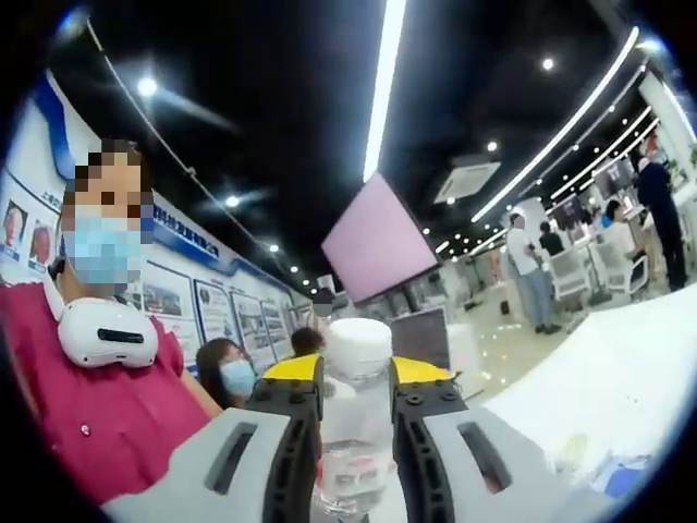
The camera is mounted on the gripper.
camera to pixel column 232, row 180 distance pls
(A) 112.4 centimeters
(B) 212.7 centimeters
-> (B) 212.7 centimeters
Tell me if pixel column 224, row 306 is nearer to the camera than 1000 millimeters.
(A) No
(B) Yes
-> (A) No
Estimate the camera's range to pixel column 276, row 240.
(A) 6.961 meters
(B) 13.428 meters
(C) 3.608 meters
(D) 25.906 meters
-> (C) 3.608 meters
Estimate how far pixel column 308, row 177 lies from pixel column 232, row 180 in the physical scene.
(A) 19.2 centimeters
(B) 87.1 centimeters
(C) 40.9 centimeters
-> (B) 87.1 centimeters
